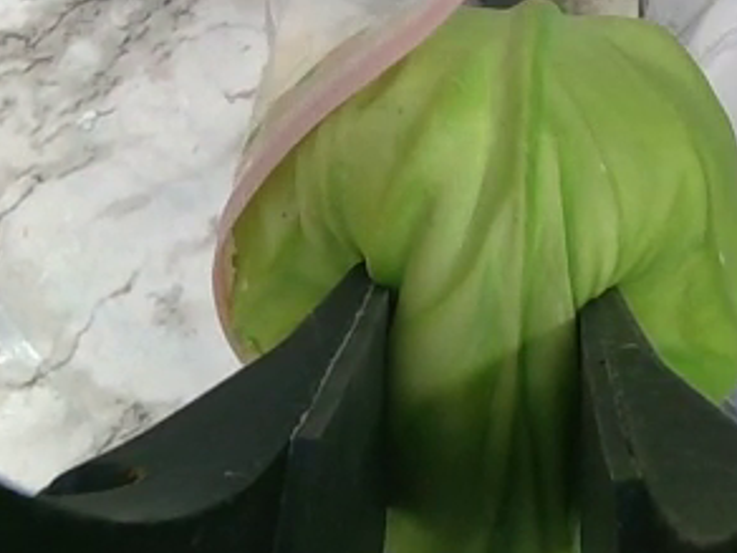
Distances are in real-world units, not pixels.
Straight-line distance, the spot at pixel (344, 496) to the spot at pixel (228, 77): 29.9 cm.
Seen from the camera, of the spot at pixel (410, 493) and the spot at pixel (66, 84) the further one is the spot at pixel (66, 84).
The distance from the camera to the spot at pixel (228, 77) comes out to 37.4 cm.
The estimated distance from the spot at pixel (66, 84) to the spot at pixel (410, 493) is 26.5 cm.
